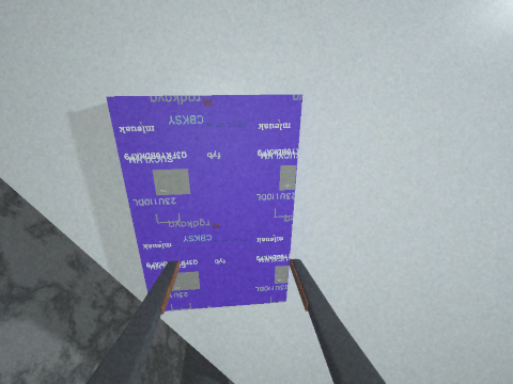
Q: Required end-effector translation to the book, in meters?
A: left: 0.022 m, up: 0.013 m, forward: 0.097 m
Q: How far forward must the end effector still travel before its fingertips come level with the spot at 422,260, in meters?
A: approx. 0.139 m
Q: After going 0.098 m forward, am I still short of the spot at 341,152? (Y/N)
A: Y
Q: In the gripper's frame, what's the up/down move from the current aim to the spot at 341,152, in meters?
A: up: 0.048 m
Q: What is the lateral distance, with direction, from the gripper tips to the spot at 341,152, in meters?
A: right: 0.116 m
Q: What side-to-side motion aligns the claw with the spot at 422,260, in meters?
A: right: 0.256 m
